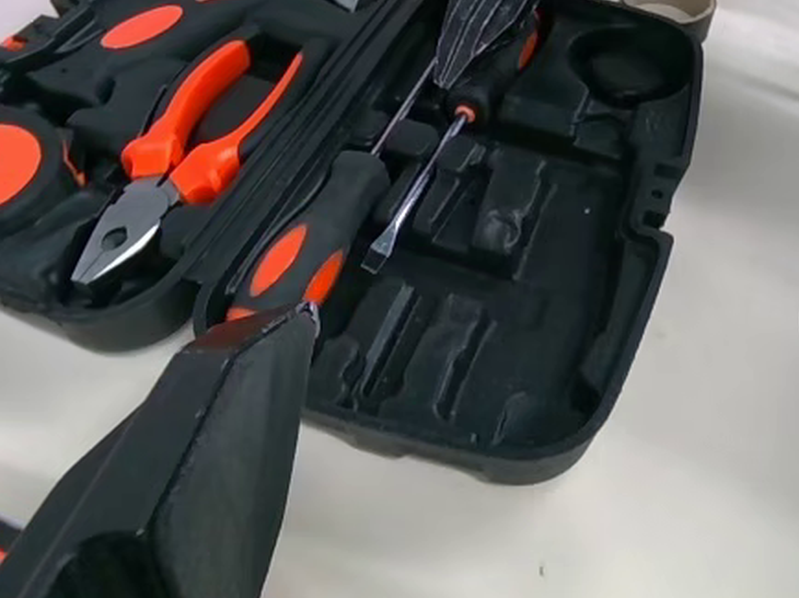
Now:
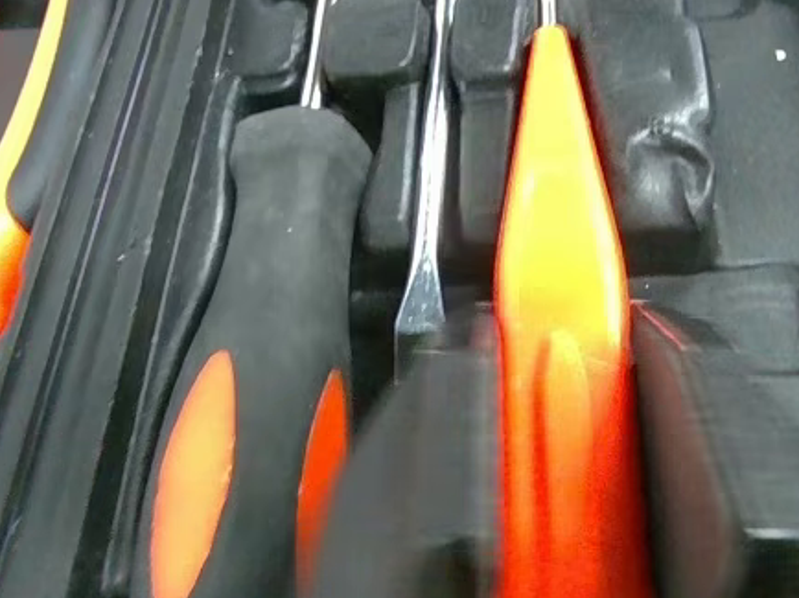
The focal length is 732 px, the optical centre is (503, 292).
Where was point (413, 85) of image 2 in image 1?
[419, 163]
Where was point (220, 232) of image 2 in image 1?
[318, 187]
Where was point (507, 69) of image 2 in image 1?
[458, 170]
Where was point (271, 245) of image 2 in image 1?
[336, 198]
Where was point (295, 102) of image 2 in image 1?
[368, 152]
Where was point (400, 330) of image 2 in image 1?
[371, 247]
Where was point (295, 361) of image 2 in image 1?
[328, 239]
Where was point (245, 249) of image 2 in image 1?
[326, 196]
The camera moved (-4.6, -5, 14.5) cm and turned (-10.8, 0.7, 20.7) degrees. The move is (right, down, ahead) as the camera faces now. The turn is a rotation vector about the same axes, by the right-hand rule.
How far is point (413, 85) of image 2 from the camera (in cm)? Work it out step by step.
Same point in image 1: (419, 163)
Lens distortion: small
Corrected for the turn = (419, 163) rotated by (10.8, -0.7, -20.7) degrees = (338, 59)
Disparity in x = 338 − 413 = -75 px
Pixels from centre = 338 − 503 = -165 px
Depth = (focal length × move right − pixels from centre × move ahead) / disparity = (732 × (-4.6) − (-165) × 14.5) / (-75) = (-3367.2 − (-2392.5)) / (-75) = -974.7 / (-75) = 13.0 cm
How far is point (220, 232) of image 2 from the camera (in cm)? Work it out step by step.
Same point in image 1: (318, 187)
Lens distortion: small
Corrected for the turn = (318, 187) rotated by (10.8, -0.7, -20.7) degrees = (250, 122)
Disparity in y = 122 − 232 = -110 px
Pixels from centre = 122 − 292 = -170 px
Depth = (focal length × move down − pixels from centre × move ahead) / disparity = (732 × (-5) − (-170) × 14.5) / (-110) = (-3660 − (-2465)) / (-110) = -1195 / (-110) = 10.9 cm
